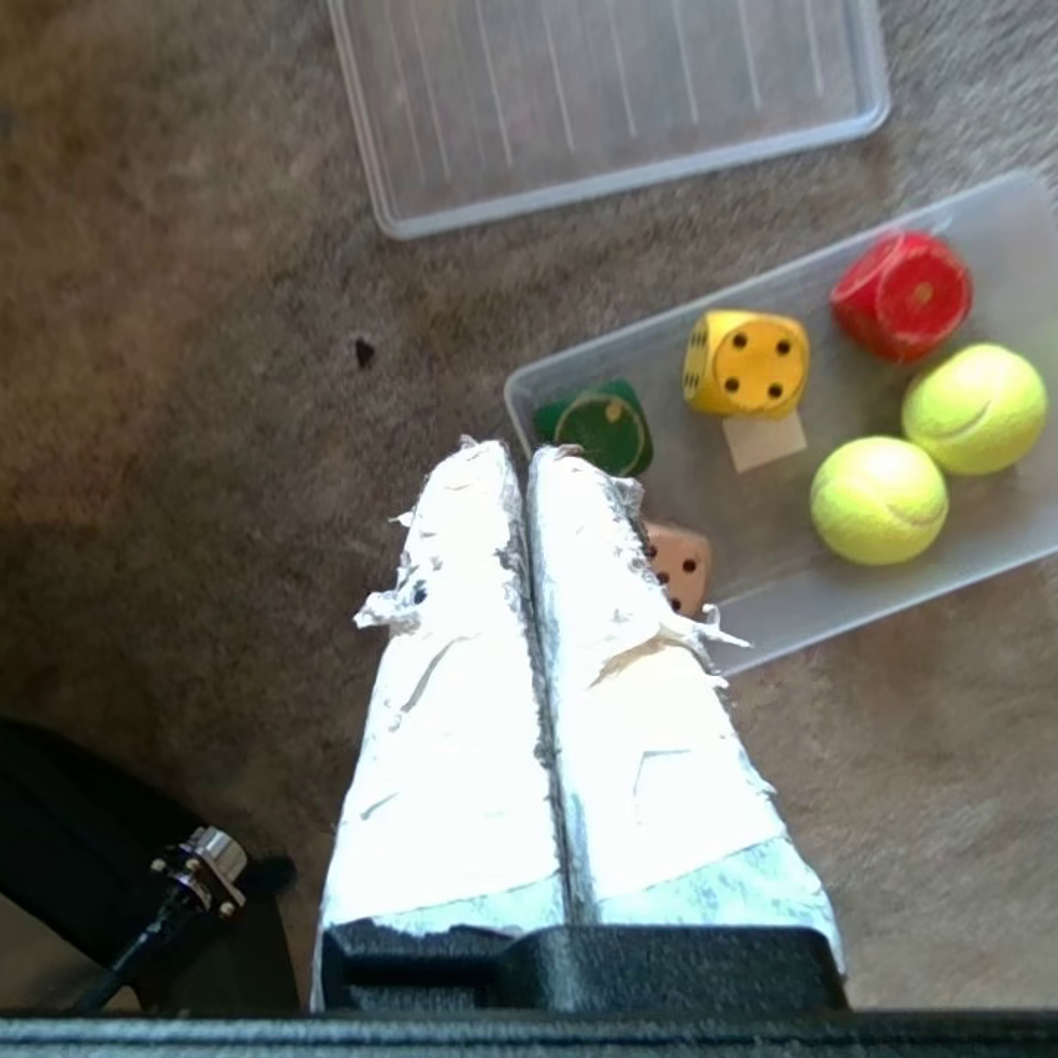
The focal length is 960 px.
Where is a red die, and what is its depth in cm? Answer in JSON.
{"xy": [904, 297], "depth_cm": 47.0}
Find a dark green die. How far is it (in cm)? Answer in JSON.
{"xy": [598, 423], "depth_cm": 48.0}
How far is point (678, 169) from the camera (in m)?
0.51
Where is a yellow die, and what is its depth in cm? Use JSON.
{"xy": [747, 363], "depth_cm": 47.4}
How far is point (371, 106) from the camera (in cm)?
51.0
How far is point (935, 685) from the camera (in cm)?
55.6
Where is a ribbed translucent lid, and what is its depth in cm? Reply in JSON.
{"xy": [612, 90], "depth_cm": 50.6}
